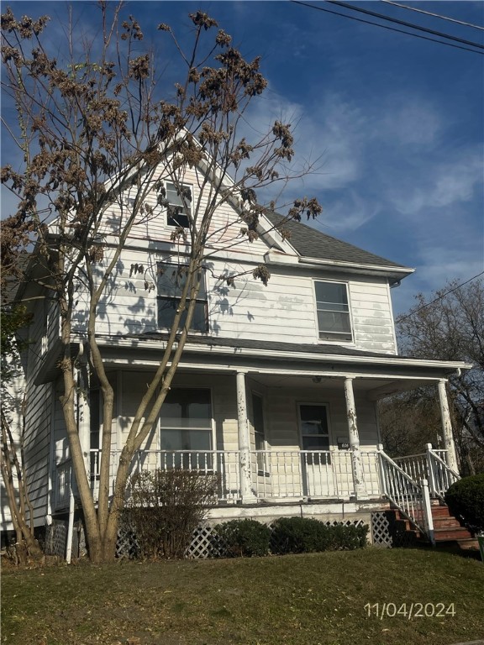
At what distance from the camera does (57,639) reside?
7.34 m

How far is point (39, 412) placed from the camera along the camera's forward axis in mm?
18000

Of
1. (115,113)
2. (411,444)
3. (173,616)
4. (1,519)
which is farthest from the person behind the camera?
(411,444)

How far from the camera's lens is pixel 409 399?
32469 millimetres

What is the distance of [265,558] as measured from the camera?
11477 mm

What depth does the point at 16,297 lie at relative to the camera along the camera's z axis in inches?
781

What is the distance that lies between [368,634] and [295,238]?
12.8 m

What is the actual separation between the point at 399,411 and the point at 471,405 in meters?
6.99

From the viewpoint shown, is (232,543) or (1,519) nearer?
(232,543)

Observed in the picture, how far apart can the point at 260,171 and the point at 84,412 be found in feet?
19.1

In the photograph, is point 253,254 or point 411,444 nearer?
point 253,254

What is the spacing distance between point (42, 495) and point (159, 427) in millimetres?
3742

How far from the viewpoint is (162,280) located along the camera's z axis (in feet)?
53.7

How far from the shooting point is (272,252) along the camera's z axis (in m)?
17.8

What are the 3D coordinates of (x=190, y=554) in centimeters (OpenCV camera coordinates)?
(-92, 415, 1263)

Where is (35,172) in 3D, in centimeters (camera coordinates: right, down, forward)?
(-357, -259, 1223)

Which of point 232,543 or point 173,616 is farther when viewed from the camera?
point 232,543

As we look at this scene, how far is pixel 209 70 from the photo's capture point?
13.4 meters

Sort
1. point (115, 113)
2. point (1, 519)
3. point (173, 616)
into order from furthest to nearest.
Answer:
point (1, 519) > point (115, 113) > point (173, 616)

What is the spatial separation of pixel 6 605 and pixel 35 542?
7.45 m

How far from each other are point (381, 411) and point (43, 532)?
995 inches

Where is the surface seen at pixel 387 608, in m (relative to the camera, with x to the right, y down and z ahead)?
(1.88, 3.69, 9.13)

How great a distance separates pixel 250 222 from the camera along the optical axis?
14.3m
